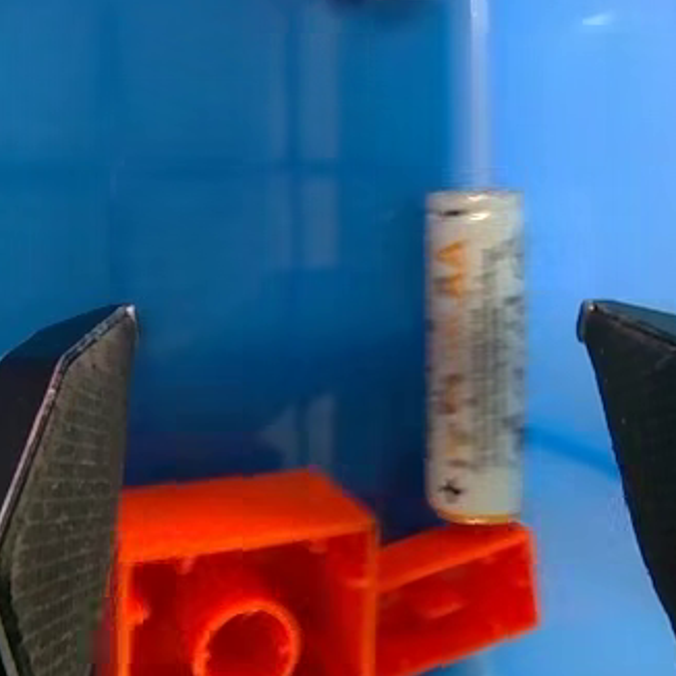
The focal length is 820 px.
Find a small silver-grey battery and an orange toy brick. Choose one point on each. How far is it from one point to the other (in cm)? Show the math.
Small silver-grey battery: pixel (475, 353), depth ≈ 11.7 cm
Orange toy brick: pixel (247, 608), depth ≈ 10.3 cm
Offset across the image ≈ 4.5 cm
Depth offset = 11.7 - 10.3 = 1.4 cm
Distance = √(offset across the image² + depth offset²) = √(4.5² + 1.4²) = 4.7 cm
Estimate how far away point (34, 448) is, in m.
0.068
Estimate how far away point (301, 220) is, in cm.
12.3
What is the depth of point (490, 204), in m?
0.117
